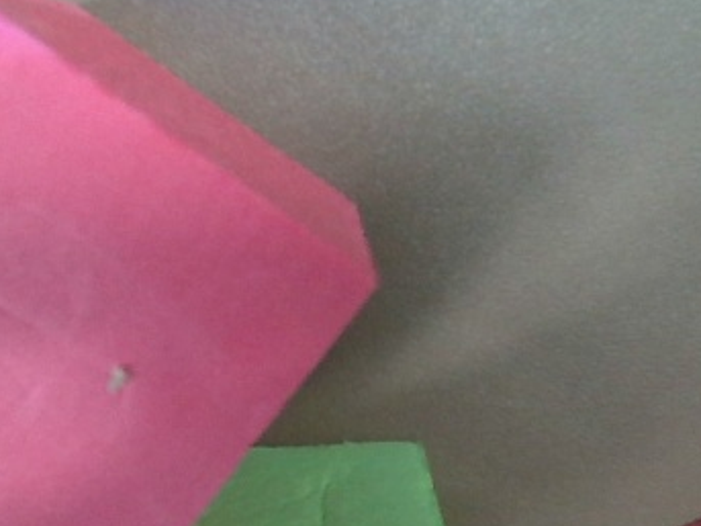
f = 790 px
Distance of pixel (503,193) from the lens (cm)?
approx. 14.4 centimeters
Say how much deeper pixel (413,441) sits than pixel (207,146). Measure in cm.
approx. 6.3 centimeters
Depth of pixel (491,426) from the viewer (cm)?
approx. 15.3 centimeters
Check which of pixel (554,443) and pixel (291,254) is farther from the camera.
pixel (554,443)
What is the distance between the camera and pixel (139,477) (cm)?
approx. 8.9 centimeters
